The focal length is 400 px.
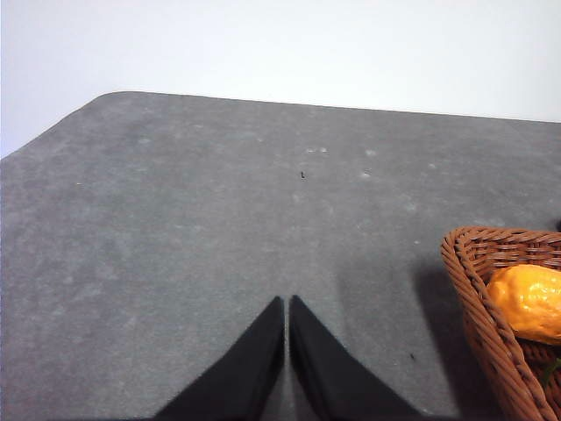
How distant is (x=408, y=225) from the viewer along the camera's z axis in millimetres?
407

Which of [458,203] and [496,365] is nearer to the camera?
[496,365]

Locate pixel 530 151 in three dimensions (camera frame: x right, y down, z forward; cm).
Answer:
(36.5, -9.0, 61.2)

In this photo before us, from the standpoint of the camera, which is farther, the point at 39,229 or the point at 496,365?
the point at 39,229

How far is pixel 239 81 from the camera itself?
714mm

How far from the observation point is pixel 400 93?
28.45 inches

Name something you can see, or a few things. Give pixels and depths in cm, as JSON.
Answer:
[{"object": "basket", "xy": [478, 299], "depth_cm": 22.3}]

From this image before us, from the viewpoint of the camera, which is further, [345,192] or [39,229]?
[345,192]

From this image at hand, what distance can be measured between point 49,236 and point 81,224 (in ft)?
0.092

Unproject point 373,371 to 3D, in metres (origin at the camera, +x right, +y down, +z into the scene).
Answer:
(0.052, 0.103, 0.255)

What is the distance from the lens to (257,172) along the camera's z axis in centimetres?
48.5

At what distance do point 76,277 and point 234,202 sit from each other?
0.165 metres

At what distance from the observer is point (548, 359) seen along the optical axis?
0.851 ft

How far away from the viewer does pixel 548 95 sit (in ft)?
2.366

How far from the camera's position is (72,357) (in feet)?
0.813

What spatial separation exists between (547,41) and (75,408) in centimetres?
81.4

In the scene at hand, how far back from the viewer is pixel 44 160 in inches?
18.48

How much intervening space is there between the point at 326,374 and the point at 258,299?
8.90 inches
